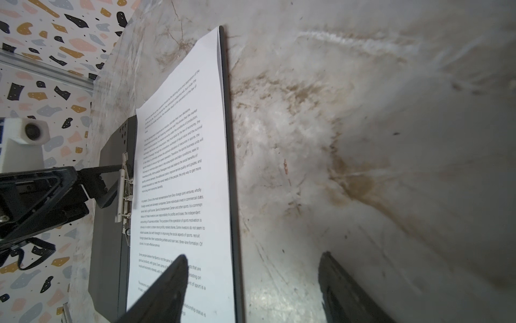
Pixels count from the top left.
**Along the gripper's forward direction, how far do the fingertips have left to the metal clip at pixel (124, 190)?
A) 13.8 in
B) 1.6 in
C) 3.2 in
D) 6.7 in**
D

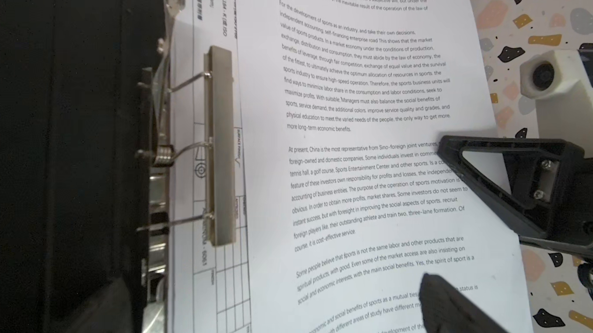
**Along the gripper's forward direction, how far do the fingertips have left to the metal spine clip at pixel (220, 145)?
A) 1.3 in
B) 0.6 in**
A

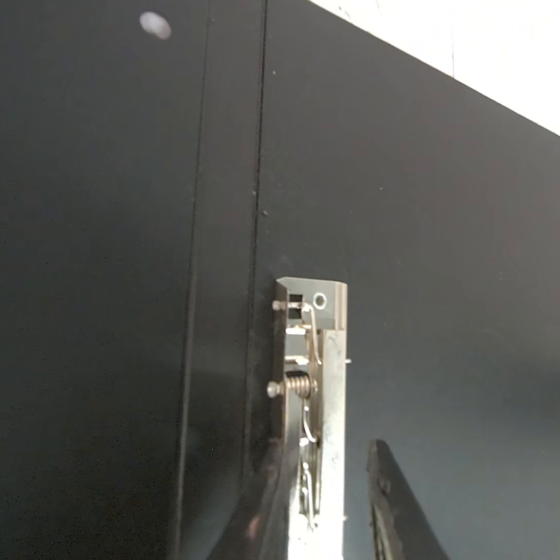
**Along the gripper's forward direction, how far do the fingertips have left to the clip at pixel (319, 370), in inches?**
1.0 in

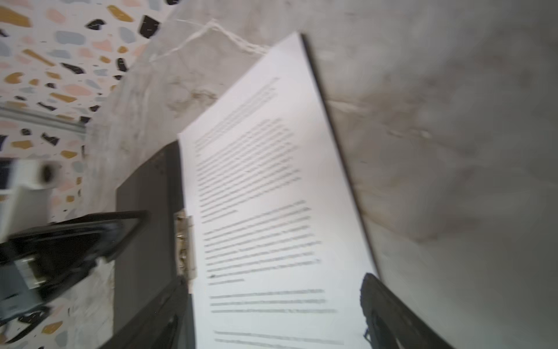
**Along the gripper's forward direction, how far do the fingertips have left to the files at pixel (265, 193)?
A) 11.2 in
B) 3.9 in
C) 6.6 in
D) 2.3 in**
B

